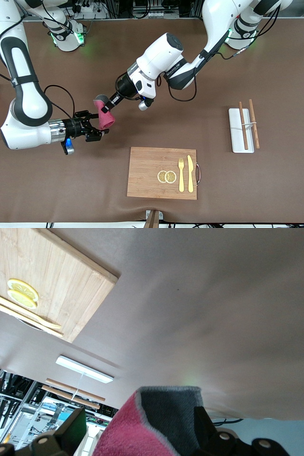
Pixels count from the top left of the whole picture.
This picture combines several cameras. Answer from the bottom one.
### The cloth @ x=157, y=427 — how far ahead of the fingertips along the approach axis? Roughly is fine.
0.05 metres.

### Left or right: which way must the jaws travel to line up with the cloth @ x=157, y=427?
Right.

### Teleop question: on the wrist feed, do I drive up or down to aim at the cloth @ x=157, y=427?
Down.

